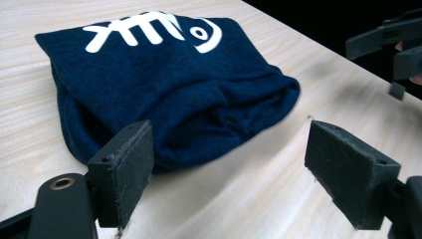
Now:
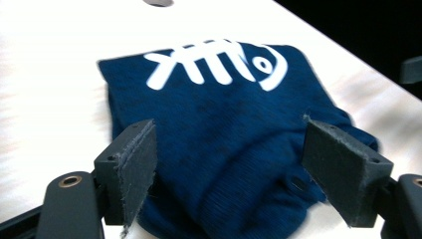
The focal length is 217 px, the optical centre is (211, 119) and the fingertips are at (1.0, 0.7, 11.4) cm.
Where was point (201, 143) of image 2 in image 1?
[135, 87]
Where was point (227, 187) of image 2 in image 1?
[155, 114]
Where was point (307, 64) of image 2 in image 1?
[240, 30]
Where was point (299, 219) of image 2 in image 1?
[228, 143]
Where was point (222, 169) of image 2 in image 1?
[152, 104]
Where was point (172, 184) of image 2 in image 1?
[110, 122]
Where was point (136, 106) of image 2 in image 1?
[74, 65]
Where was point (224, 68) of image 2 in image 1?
[156, 31]
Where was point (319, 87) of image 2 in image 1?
[253, 48]
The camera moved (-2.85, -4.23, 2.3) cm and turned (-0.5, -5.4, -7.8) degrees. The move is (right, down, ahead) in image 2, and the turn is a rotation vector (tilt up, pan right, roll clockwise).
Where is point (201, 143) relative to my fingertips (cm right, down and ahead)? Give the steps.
Same point in image 1: (135, 87)
Lens distortion: small
Without the rotation = (135, 87) rotated by (0.5, 5.4, 7.8) degrees = (162, 78)
Disparity in y = 78 - 143 = -65 px
Pixels from centre = 78 - 119 = -41 px
Depth = (focal length * move down - pixels from centre * move ahead) / disparity = (217 * (-4.23) - (-41) * 2.3) / (-65) = (-917.91 - (-94.3)) / (-65) = -823.61 / (-65) = 12.7 cm
Right of the camera = (x - centre x) * depth / focal length = (201 - 211) * 12.7 / 217 = -0.6 cm
Down from the camera = (y - centre y) * depth / focal length = (143 - 119) * 12.7 / 217 = 1.4 cm
Offset = (right, down, depth) - fingertips = (-0.6, 1.4, 12.7) - (1.0, 0.7, 11.4) = (-1.6, 0.7, 1.3) cm
Would closing now pinch that exact spot? maybe
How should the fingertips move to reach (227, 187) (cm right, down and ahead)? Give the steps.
Same point in image 1: (155, 114)
Lens distortion: small
Without the rotation = (155, 114) rotated by (0.5, 5.4, 7.8) degrees = (178, 106)
Disparity in y = 106 - 187 = -81 px
Pixels from centre = 106 - 119 = -13 px
Depth = (focal length * move down - pixels from centre * move ahead) / disparity = (217 * (-4.23) - (-13) * 2.3) / (-81) = (-917.91 - (-29.9)) / (-81) = -888.01 / (-81) = 11.0 cm
Right of the camera = (x - centre x) * depth / focal length = (227 - 211) * 11.0 / 217 = 0.8 cm
Down from the camera = (y - centre y) * depth / focal length = (187 - 119) * 11.0 / 217 = 3.4 cm
Offset = (right, down, depth) - fingertips = (0.8, 3.4, 11.0) - (1.0, 0.7, 11.4) = (-0.2, 2.7, -0.4) cm
Would closing now pinch that exact spot? no
